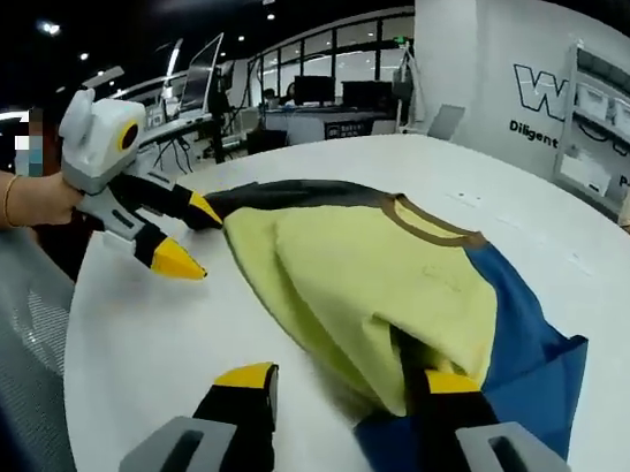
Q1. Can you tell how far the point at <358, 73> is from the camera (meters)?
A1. 3.246

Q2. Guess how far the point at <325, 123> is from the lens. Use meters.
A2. 2.001

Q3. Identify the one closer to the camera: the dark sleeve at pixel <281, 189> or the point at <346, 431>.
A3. point at <346, 431>

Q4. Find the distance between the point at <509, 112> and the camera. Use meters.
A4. 1.557

